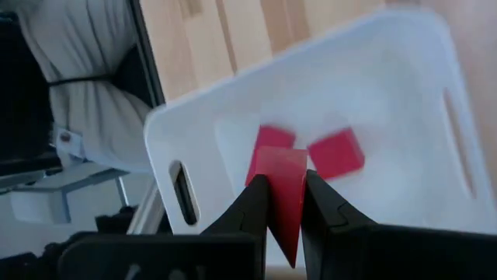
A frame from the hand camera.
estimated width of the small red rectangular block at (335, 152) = 36 mm
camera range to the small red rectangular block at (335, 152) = 189 mm
